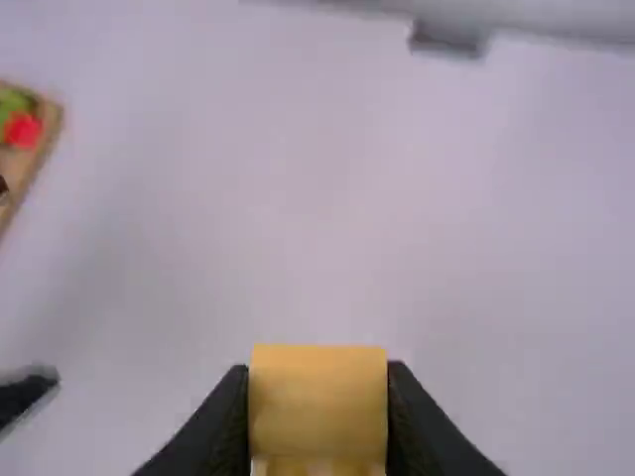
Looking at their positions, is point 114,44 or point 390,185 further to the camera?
point 114,44

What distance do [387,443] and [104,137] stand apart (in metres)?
0.43

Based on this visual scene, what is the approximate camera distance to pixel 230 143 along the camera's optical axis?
1.176ft

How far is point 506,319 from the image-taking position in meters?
0.26

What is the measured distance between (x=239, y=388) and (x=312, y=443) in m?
0.02

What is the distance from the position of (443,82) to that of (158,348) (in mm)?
323

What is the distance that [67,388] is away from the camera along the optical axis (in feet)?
1.11

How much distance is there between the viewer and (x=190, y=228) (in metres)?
0.35

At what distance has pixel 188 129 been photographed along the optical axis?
376mm

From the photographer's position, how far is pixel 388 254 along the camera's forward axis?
0.29 metres

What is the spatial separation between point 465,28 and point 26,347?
491 mm

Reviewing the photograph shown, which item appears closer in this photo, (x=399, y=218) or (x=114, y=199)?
(x=399, y=218)

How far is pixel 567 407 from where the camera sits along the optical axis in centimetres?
23.9

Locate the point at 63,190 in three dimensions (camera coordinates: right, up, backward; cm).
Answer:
(-26.5, 5.4, -39.9)

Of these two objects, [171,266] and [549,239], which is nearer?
[549,239]

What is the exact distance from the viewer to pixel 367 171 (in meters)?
0.32

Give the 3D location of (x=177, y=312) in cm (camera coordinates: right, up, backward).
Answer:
(-12.0, -5.9, -32.8)
